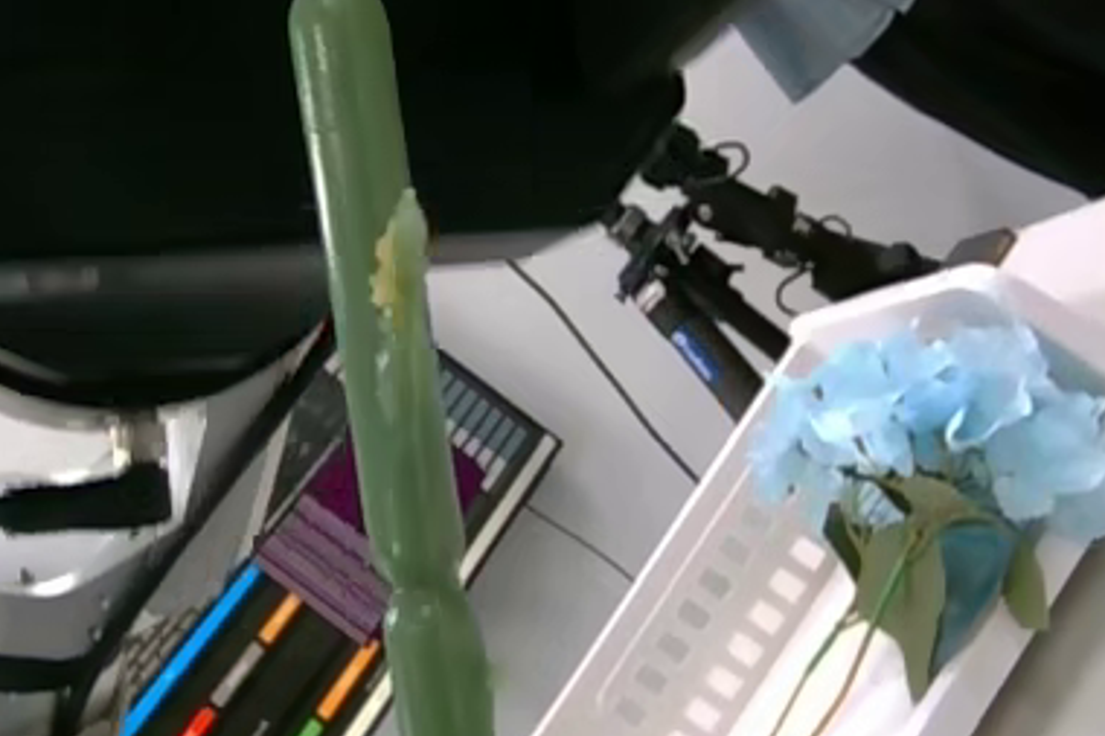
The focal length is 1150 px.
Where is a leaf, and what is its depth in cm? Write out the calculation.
Position in the image: (1025, 592)
Opposite edges: (1017, 546), (1031, 629)
Span in pixels = √((1031 - 1017)² + (629 - 546)²) = 84 px
Actual span ≈ 3.5 cm
Distance = focal length × actual span / span in pixels = 1150 × 3.5 / 84 = 47.9 cm
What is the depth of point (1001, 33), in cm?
141.3
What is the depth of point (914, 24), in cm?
146.4
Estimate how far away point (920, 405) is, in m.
0.51
